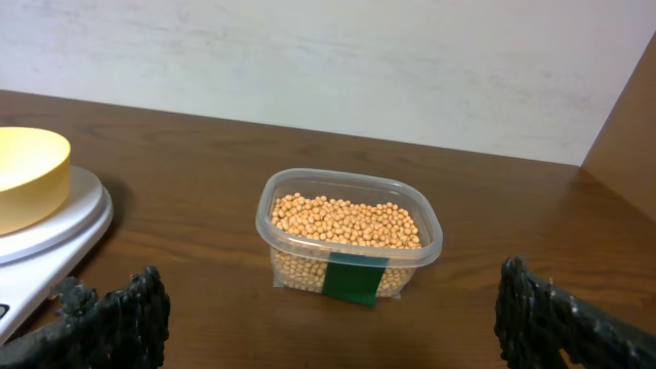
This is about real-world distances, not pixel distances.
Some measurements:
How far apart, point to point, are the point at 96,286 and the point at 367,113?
472 mm

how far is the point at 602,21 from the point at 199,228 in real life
681 mm

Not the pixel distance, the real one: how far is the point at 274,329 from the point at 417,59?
477 mm

